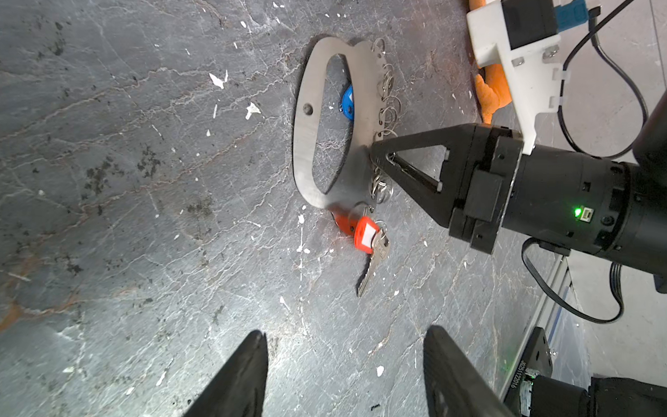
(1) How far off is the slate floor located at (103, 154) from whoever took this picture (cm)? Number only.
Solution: 14
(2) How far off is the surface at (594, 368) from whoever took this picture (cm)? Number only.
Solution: 63
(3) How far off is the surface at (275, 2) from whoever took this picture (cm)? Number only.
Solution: 20
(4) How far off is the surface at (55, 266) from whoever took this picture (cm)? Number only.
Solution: 13
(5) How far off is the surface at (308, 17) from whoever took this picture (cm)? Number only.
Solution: 22
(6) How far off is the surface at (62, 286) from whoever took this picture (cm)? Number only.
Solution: 13
